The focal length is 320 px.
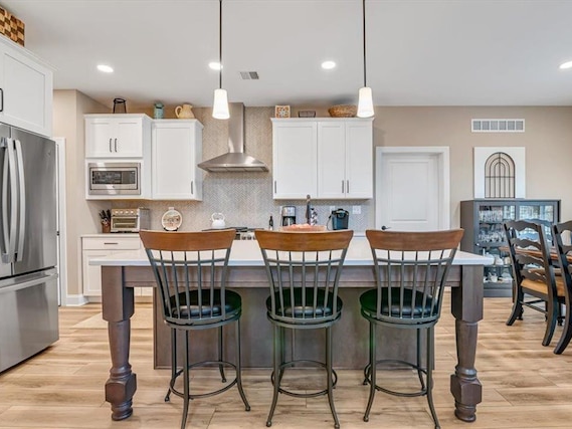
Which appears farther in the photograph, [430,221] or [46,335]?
[430,221]

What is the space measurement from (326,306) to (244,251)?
67 cm

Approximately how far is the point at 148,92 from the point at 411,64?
3123mm

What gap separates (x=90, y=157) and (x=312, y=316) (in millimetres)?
3819

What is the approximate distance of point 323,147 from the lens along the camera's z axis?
4.20 meters

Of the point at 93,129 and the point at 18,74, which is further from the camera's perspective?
the point at 93,129

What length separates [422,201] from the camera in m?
4.61

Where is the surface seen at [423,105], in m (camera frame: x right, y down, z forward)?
(1.93, -1.52, 4.45)

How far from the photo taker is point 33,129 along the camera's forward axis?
2.64m

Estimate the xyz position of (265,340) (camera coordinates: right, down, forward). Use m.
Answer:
(-0.14, 0.89, 2.30)

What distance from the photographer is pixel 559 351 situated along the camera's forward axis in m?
2.44

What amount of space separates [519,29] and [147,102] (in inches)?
168

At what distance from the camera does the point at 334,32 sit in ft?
8.84

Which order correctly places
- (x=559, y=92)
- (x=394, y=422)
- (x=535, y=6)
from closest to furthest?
(x=394, y=422), (x=535, y=6), (x=559, y=92)

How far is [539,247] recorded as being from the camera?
8.52ft

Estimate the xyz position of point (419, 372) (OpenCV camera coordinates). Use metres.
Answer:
(0.83, 0.98, 1.98)

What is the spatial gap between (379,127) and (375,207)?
3.72 feet

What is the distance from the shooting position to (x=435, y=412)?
176 centimetres

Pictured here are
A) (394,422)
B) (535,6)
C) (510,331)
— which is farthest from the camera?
(510,331)

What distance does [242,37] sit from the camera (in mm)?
2794

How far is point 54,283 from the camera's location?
2.78 meters

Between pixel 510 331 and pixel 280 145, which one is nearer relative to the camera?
pixel 510 331

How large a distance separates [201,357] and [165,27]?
258cm
